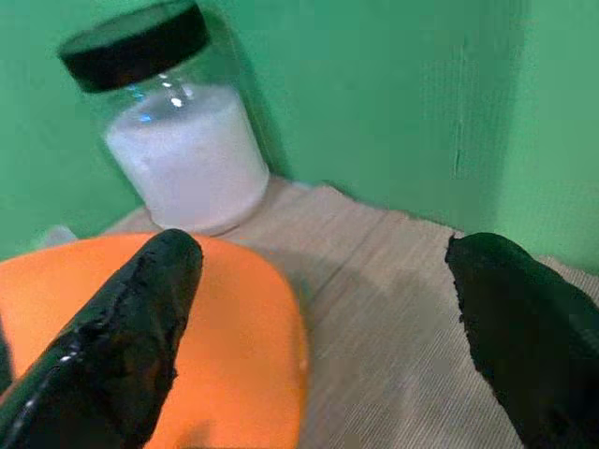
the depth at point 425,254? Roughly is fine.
approx. 0.24 m

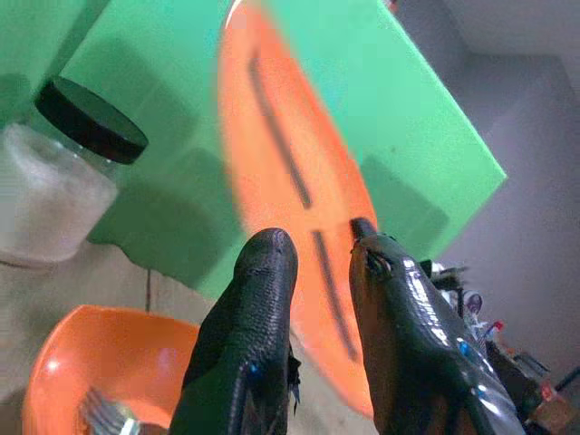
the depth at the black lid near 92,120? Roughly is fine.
approx. 0.31 m

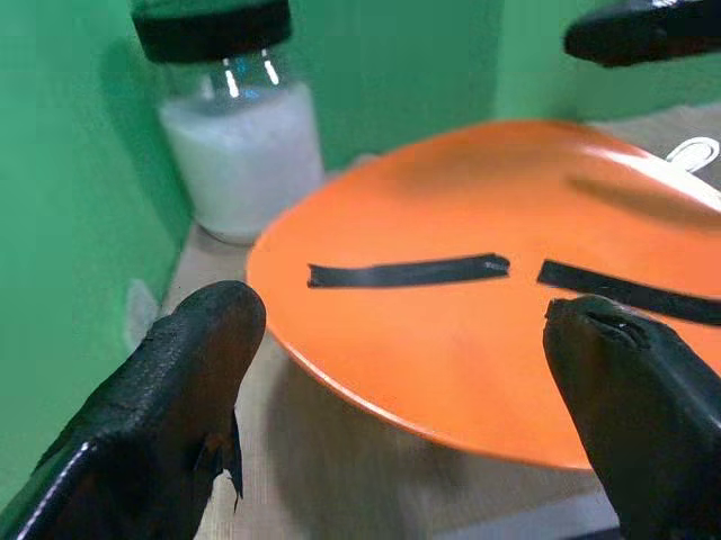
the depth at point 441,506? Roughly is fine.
approx. 0.20 m

